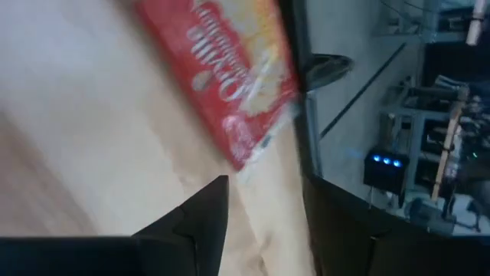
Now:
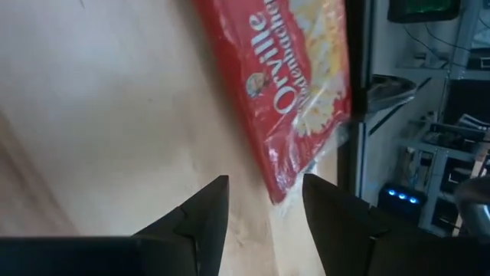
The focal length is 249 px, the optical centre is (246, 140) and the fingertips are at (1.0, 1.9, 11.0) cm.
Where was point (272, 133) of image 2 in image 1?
[223, 118]
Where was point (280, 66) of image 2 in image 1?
[221, 63]
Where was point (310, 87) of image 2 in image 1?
[251, 75]
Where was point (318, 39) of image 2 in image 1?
[253, 37]
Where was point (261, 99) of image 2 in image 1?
[207, 93]
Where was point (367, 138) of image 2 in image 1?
[323, 111]
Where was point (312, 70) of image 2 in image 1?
[252, 62]
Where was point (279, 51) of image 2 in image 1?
[218, 52]
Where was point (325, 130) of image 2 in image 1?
[273, 109]
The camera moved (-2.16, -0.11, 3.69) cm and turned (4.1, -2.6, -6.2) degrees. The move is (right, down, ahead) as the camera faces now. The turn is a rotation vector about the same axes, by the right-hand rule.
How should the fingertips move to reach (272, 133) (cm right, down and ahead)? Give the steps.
Match in image 1: (223, 118)
Lens distortion: small
Corrected for the turn = (223, 118) rotated by (-4.1, 2.6, 6.2) degrees = (236, 134)
Parallax in x = 236 − 272 = -36 px
Pixels from centre = 236 − 246 = -10 px
Depth = (focal length × move right − pixels from centre × move ahead) ÷ parallax = (249 × (-2.16) − (-10) × 3.69) ÷ (-36) = (-537.84 − (-36.9)) ÷ (-36) = -500.94 ÷ (-36) = 13.9 cm
Right of the camera = (x − centre x) × depth ÷ focal length = (272 − 246) × 13.9 ÷ 249 = 1.5 cm
Down from the camera = (y − centre y) × depth ÷ focal length = (133 − 140) × 13.9 ÷ 249 = -0.4 cm
Offset = (right, down, depth) − fingertips = (1.5, -0.4, 13.9) − (1.0, 1.9, 11.0) = (0.5, -2.3, 2.9) cm
Between the fingers? no
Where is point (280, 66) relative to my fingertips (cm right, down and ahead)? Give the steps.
Match in image 1: (221, 63)
Lens distortion: small
Corrected for the turn = (221, 63) rotated by (-4.1, 2.6, 6.2) degrees = (240, 81)
Parallax in x = 240 − 280 = -40 px
Pixels from centre = 240 − 246 = -6 px
Depth = (focal length × move right − pixels from centre × move ahead) ÷ parallax = (249 × (-2.16) − (-6) × 3.69) ÷ (-40) = (-537.84 − (-22.14)) ÷ (-40) = -515.7 ÷ (-40) = 12.9 cm
Right of the camera = (x − centre x) × depth ÷ focal length = (280 − 246) × 12.9 ÷ 249 = 1.8 cm
Down from the camera = (y − centre y) × depth ÷ focal length = (66 − 140) × 12.9 ÷ 249 = -3.8 cm
Offset = (right, down, depth) − fingertips = (1.8, -3.8, 12.9) − (1.0, 1.9, 11.0) = (0.8, -5.7, 1.9) cm
Between the fingers? no
